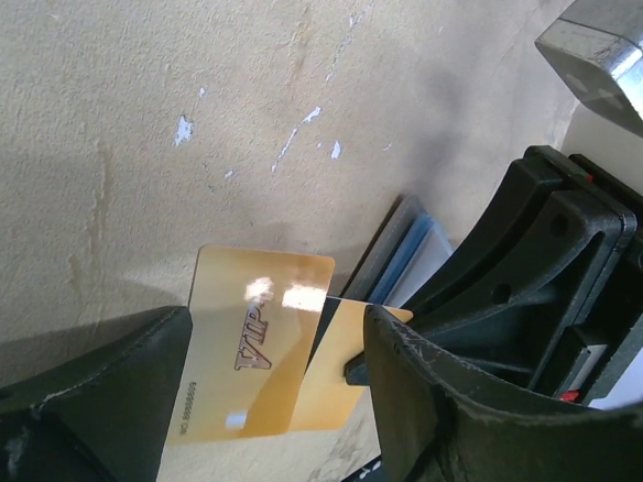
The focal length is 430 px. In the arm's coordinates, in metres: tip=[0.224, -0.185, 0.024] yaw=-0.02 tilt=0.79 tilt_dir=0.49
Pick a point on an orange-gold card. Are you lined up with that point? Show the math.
Orange-gold card: pixel (258, 299)
Where the gripper would land, going straight down: (236, 288)
Gap right in the picture ≈ 0.007 m
Gap up in the picture ≈ -0.007 m
Picture right, in the arm's axes = (cos(yaw), sin(yaw)) = (cos(-0.02), sin(-0.02)) = (1.000, -0.020)
Picture up, in the arm's axes = (-sin(yaw), cos(yaw)) = (0.020, 1.000)
Move = gap right × picture right + gap up × picture up = 0.007 × (1.000, -0.020) + (-0.007) × (0.020, 1.000) = (0.007, -0.007) m
Goal = tip + move = (0.224, -0.185) + (0.007, -0.007) = (0.231, -0.192) m
Distance to move = √(0.007² + (-0.007)²) = 0.010 m
Lined up (within 0.02 m)? 0.010 < 0.02, so yes
